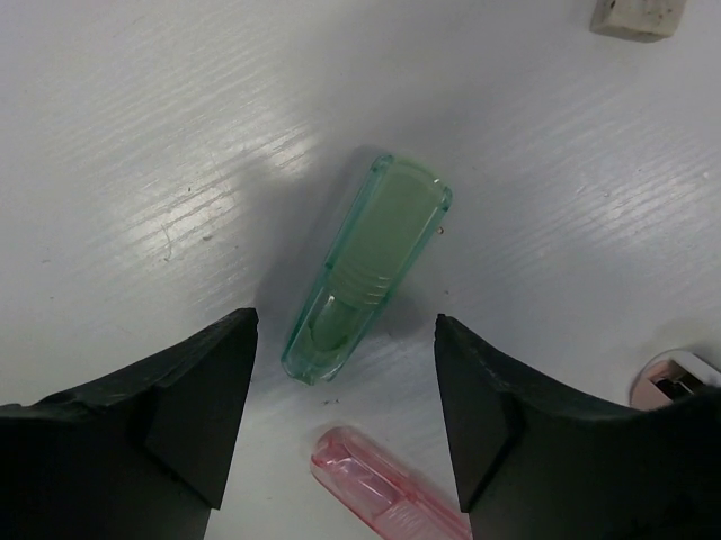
The distance between the camera and pixel column 247, row 72 comes out to 5 inches.
Pixel column 45, row 185 appears at a camera distance of 6 inches.
The z-distance from the camera to pixel column 39, row 295 is 6 inches.
Of the two, pixel column 669, row 260 and pixel column 561, row 416, the farther is pixel column 669, row 260.
By my estimate, pixel column 202, row 91 is 5 inches from the camera.
The distance from the camera to pixel column 366, row 335 is 6 inches.
